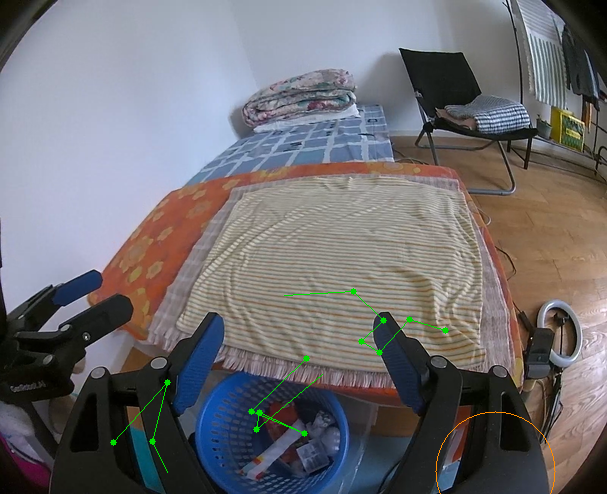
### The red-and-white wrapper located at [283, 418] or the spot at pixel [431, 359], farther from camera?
red-and-white wrapper located at [283, 418]

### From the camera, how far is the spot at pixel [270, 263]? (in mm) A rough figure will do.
432

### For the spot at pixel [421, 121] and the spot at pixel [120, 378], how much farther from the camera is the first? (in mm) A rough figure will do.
1387

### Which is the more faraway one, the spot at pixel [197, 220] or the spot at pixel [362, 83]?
spot at pixel [362, 83]

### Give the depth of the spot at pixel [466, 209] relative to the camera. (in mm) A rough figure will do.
417

